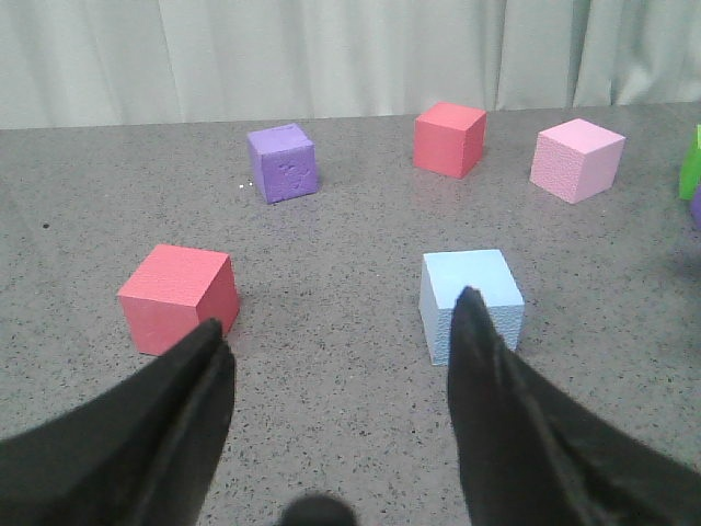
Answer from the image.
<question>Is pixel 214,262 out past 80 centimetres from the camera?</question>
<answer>no</answer>
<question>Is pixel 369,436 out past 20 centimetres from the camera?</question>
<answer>yes</answer>
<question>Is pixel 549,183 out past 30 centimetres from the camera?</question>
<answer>yes</answer>
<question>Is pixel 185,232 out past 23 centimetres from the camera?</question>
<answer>yes</answer>
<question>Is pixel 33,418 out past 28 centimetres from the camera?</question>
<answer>yes</answer>
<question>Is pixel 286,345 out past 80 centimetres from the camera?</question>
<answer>no</answer>
